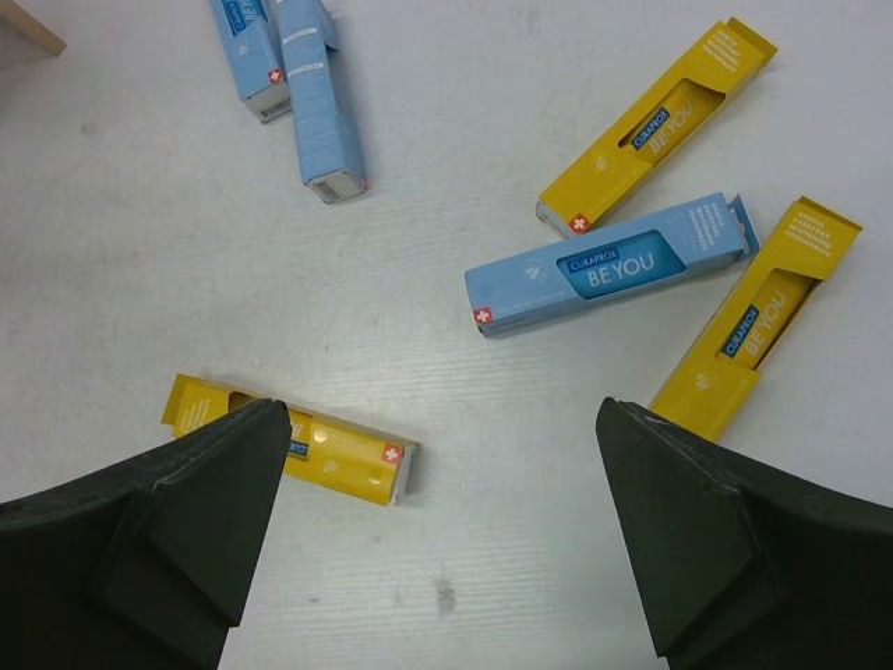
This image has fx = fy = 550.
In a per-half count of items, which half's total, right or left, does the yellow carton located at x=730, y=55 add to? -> Right
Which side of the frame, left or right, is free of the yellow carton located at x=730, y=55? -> Left
